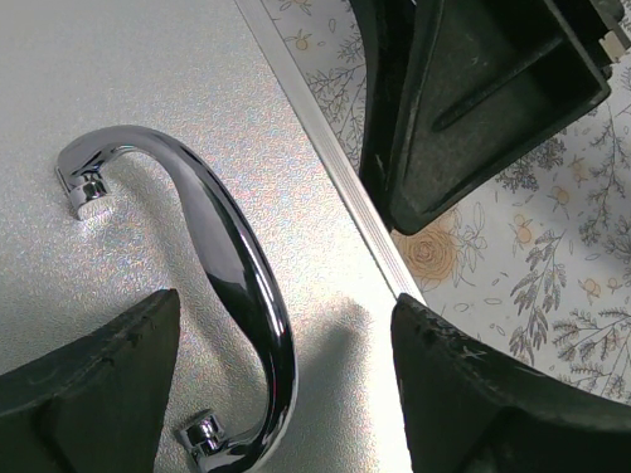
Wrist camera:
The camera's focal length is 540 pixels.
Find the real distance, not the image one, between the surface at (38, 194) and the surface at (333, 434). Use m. 0.107
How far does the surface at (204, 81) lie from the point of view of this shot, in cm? 17.1
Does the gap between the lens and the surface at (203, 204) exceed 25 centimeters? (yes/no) no
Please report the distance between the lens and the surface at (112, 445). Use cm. 9.3
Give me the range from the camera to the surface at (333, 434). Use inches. 6.0
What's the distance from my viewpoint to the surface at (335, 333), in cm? 16.0
